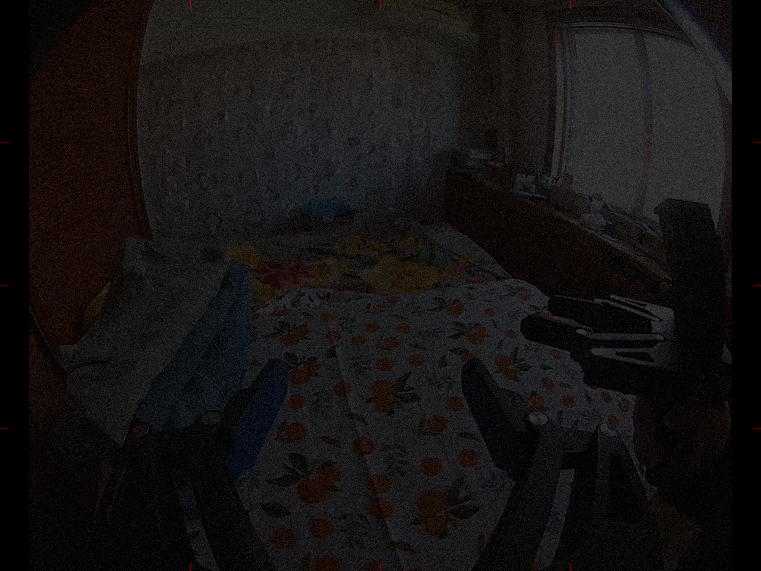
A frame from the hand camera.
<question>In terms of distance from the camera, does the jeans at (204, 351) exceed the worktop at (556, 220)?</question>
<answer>no</answer>
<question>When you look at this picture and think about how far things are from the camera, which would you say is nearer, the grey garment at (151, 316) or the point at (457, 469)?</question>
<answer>the grey garment at (151, 316)</answer>
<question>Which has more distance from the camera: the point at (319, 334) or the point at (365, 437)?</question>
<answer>the point at (319, 334)</answer>
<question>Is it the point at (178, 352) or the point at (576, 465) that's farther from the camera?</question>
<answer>the point at (178, 352)</answer>
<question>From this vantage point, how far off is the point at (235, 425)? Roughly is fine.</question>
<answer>roughly 3 in</answer>
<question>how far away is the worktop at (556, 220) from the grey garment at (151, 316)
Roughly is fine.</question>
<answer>roughly 64 in</answer>
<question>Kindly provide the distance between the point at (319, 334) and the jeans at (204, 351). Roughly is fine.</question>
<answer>roughly 7 in</answer>
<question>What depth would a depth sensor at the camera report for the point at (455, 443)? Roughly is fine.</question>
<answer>roughly 9 in</answer>
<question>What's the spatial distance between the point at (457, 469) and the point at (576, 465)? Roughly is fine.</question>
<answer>roughly 7 in</answer>
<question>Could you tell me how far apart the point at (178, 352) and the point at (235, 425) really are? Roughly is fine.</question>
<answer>roughly 6 in</answer>
